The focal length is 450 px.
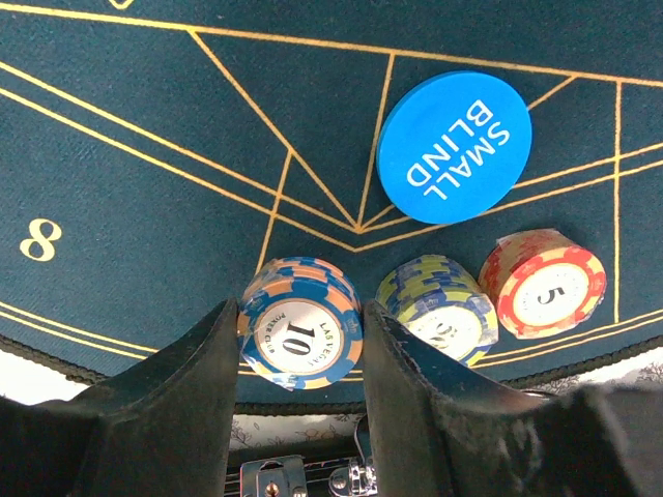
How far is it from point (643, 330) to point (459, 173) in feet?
0.428

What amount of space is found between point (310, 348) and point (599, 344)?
0.485ft

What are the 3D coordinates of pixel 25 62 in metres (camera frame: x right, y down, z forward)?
(-0.086, -0.052, 0.120)

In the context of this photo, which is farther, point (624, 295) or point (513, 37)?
point (624, 295)

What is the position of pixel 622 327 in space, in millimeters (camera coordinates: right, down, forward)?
(129, 35, 206)

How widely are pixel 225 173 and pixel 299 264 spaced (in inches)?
1.52

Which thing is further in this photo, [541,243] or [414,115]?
[541,243]

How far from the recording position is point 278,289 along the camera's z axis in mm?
131

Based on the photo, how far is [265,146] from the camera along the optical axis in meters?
0.142

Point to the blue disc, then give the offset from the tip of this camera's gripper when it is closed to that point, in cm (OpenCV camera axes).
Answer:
(454, 146), offset (4.9, -5.2, -0.3)

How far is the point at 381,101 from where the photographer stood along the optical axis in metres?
0.141

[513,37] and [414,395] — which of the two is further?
[513,37]

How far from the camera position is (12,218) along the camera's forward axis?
14.0 cm

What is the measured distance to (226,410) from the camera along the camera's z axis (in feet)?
0.348

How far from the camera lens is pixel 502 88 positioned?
0.139m

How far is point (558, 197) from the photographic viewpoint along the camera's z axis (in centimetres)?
16.8

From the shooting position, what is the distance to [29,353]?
0.554ft

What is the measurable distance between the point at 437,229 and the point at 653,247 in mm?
92
